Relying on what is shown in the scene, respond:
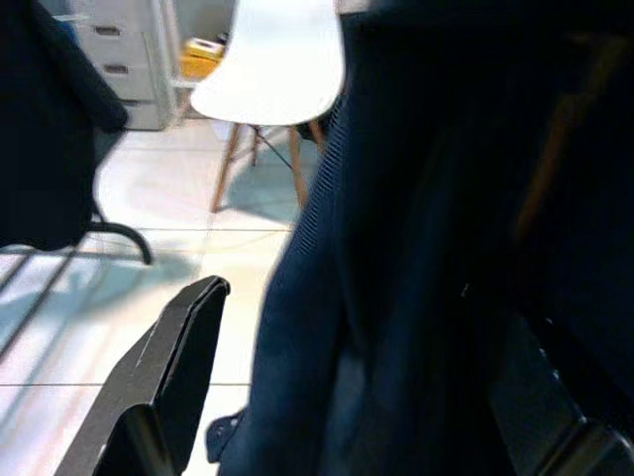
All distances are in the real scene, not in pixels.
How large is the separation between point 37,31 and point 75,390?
0.708m

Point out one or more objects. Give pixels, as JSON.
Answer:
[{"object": "fabric", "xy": [416, 298]}]

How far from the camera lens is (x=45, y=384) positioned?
85.5 centimetres

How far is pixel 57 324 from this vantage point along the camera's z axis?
96.6cm

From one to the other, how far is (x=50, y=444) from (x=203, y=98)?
2.918ft

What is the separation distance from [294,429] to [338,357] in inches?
1.20

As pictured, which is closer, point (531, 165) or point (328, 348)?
point (531, 165)

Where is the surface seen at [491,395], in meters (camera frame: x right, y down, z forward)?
(0.038, 0.035, 0.089)

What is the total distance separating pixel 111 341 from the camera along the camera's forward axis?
0.933 metres

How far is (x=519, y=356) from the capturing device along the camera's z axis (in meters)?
0.080

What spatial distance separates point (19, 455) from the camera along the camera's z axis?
0.756 metres

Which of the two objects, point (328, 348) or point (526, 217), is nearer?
point (526, 217)

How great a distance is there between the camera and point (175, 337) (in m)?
0.078

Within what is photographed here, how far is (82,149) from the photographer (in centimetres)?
81.5

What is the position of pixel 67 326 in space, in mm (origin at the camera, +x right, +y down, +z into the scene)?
(-610, 220, 962)

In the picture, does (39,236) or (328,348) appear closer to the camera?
(328,348)

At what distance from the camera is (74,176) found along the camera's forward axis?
2.661 feet
